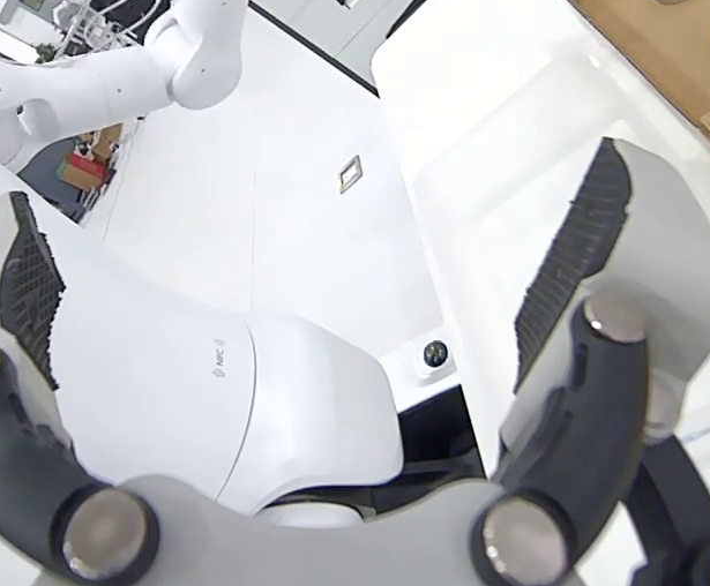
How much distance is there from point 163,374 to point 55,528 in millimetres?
444

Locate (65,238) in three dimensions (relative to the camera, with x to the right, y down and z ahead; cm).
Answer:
(-25.5, -4.4, 46.3)

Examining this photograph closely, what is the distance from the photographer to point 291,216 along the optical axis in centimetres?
263.6

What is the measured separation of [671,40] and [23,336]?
57.2 centimetres

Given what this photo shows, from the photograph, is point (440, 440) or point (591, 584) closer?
point (591, 584)

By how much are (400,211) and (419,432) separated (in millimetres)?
1131

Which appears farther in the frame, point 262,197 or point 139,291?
point 262,197

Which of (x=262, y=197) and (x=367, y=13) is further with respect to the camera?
(x=262, y=197)

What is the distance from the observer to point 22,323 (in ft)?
0.308

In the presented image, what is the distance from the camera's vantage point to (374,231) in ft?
6.890

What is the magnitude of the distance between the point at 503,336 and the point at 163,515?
495 millimetres

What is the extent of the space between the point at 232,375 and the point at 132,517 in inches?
18.89

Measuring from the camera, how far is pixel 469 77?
701 mm

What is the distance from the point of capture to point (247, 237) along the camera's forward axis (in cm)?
293.2

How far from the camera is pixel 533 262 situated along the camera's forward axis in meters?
0.533

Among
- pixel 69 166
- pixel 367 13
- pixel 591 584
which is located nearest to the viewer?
pixel 591 584

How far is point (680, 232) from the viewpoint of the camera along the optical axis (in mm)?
82

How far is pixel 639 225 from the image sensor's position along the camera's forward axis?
0.082 meters

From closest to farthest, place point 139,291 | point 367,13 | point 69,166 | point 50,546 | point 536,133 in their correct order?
point 50,546, point 139,291, point 536,133, point 367,13, point 69,166

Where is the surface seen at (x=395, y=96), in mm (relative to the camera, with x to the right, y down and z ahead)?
(52, -302, 837)

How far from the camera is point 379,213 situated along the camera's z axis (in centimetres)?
210.9

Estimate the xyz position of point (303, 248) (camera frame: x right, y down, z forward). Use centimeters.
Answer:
(-26.6, -18.5, 245.0)

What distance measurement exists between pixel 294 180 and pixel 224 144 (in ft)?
3.728
